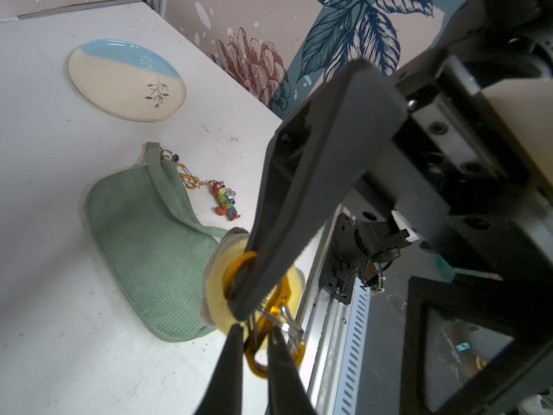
What left-right shift would put the TCP in line with the strap? It comes to 120 mm left.
I'm aiming for the fox-and-rabbit keychain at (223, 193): left or right from here? Looks like left.
How far must you still advance to be level with the fox-and-rabbit keychain? 328 mm forward.
